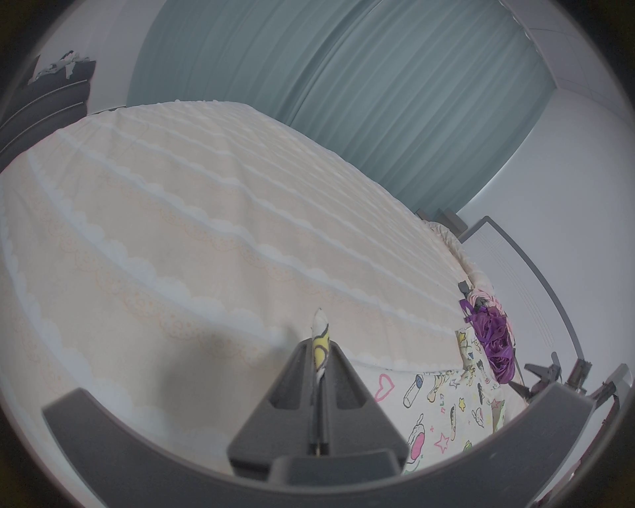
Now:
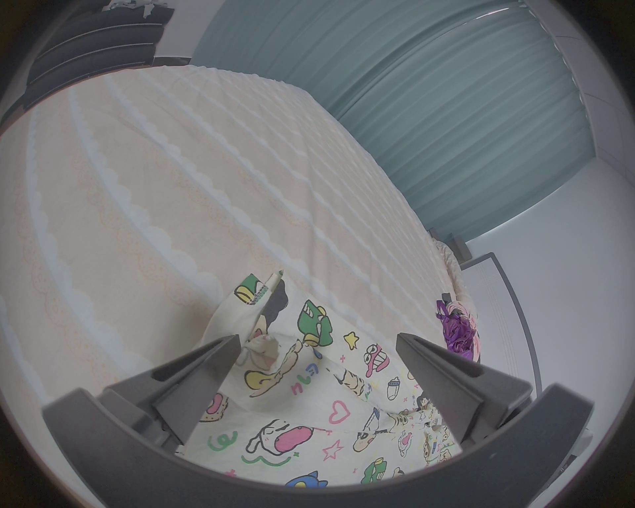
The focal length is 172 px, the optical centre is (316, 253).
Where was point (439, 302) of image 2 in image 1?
[461, 301]
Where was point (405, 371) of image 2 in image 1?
[456, 438]
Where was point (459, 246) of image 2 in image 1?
[451, 219]
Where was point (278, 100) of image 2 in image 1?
[201, 119]
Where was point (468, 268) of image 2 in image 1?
[468, 239]
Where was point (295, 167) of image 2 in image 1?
[217, 213]
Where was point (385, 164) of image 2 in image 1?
[353, 158]
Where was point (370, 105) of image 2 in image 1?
[319, 100]
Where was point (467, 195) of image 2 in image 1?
[446, 165]
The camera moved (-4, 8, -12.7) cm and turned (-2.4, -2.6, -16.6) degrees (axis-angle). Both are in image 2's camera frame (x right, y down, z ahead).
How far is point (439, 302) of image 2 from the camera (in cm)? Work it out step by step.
Same point in image 1: (461, 301)
Lens distortion: too large to triangulate
Depth by eye ≈ 54.5 cm
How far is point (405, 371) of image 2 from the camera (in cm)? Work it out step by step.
Same point in image 1: (456, 438)
Lens distortion: too large to triangulate
Depth by eye ≈ 23.9 cm
